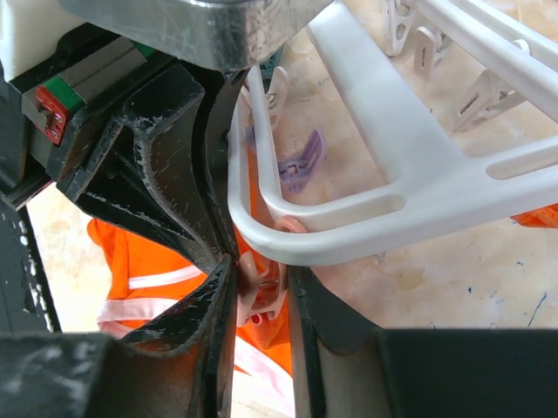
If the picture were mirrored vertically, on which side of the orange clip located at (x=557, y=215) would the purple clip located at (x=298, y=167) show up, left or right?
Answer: left
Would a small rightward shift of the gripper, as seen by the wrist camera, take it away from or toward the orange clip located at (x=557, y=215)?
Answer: toward
